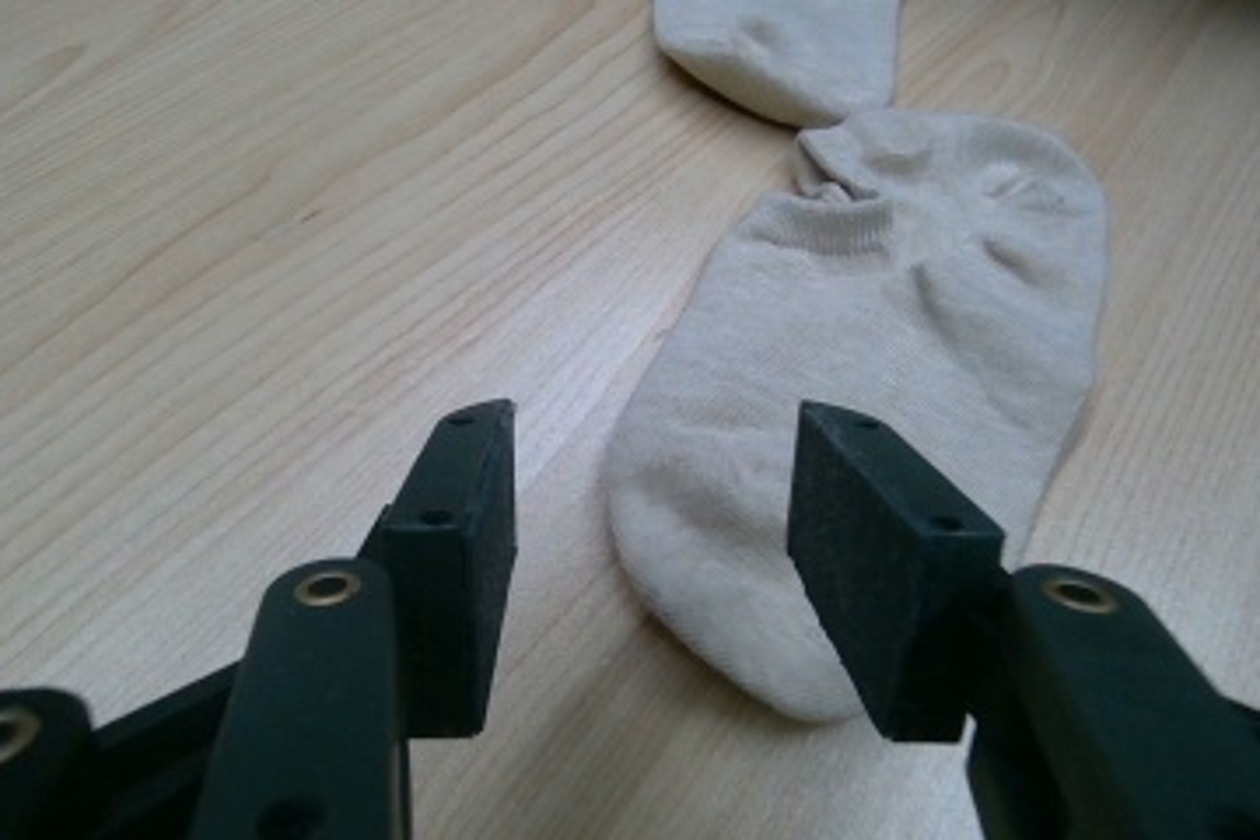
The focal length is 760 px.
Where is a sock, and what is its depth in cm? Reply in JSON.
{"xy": [897, 299], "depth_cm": 17.6}
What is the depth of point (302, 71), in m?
0.23
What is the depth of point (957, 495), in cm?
7.7
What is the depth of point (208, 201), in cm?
19.7
